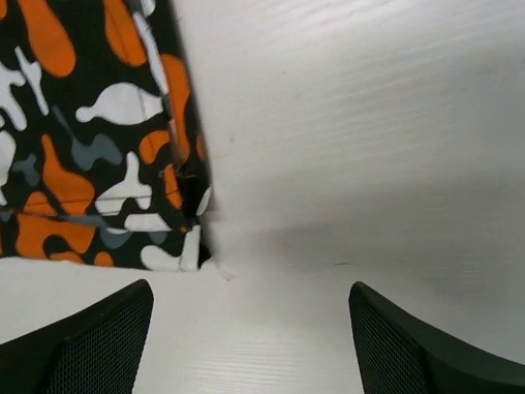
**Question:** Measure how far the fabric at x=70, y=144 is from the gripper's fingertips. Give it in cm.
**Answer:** 13.4 centimeters.

